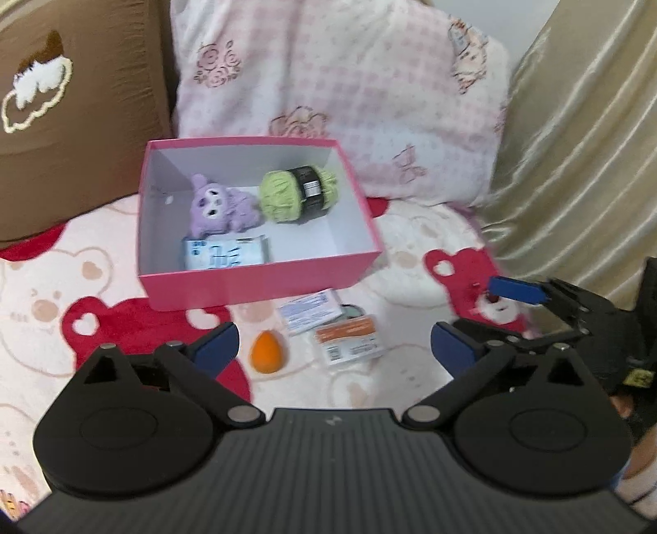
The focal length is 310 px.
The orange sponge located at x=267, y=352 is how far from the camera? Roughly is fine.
34 centimetres.
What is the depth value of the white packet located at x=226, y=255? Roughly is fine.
39 centimetres.
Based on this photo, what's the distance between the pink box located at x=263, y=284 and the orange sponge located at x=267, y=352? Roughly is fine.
8 centimetres.
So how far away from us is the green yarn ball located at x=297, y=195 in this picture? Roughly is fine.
43 centimetres.
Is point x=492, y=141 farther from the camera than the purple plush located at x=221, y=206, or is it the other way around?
Point x=492, y=141.
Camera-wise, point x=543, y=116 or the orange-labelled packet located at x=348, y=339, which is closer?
The orange-labelled packet located at x=348, y=339.
